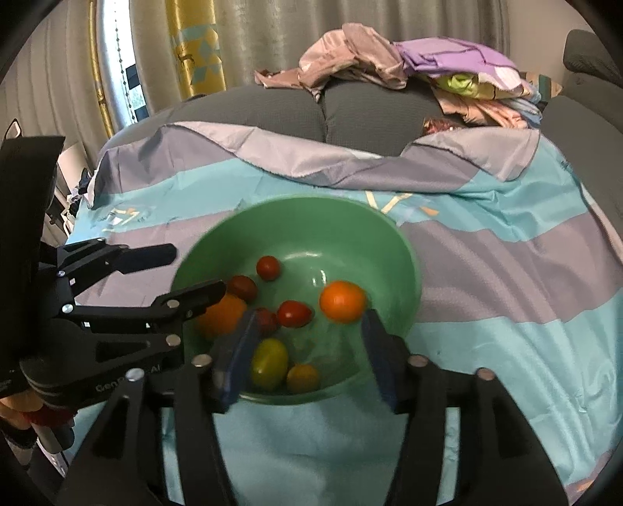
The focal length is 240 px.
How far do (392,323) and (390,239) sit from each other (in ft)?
0.243

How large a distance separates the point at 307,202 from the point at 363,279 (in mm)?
101

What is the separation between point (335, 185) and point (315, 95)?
256 mm

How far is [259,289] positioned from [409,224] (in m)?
0.221

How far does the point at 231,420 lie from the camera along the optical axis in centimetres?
15.6

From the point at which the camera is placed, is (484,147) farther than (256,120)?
No

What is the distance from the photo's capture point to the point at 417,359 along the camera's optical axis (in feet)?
0.241

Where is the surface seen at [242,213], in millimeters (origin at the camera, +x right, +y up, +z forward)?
(-75, 43, 242)

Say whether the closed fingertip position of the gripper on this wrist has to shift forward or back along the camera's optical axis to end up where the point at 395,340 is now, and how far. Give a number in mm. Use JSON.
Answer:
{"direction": "back", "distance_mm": 42}

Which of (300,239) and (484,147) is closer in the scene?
(300,239)

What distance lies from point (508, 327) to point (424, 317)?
0.110 metres

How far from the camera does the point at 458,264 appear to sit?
0.261m

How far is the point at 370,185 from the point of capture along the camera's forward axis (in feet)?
1.225

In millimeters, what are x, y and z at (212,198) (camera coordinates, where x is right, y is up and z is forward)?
(-198, 110, 432)

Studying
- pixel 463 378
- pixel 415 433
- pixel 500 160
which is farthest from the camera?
pixel 500 160

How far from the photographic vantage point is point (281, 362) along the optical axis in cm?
16.5

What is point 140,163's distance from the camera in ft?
1.612

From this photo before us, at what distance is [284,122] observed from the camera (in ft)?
1.560

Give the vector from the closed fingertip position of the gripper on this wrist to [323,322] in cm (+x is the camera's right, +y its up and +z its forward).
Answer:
(0.9, -3.0, 9.6)

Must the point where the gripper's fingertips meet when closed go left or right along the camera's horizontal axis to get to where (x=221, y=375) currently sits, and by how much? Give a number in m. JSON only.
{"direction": "left", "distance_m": 0.032}

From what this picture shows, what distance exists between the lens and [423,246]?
0.937 feet

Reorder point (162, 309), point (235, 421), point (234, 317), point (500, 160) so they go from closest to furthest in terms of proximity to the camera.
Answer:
point (162, 309)
point (235, 421)
point (234, 317)
point (500, 160)

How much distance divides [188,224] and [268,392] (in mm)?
279

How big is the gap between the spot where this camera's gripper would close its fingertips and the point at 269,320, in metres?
0.095

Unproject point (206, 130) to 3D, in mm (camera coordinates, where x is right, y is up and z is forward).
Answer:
(-241, 280, 451)

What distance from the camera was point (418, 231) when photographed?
30.7 centimetres

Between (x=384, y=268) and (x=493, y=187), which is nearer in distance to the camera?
(x=384, y=268)
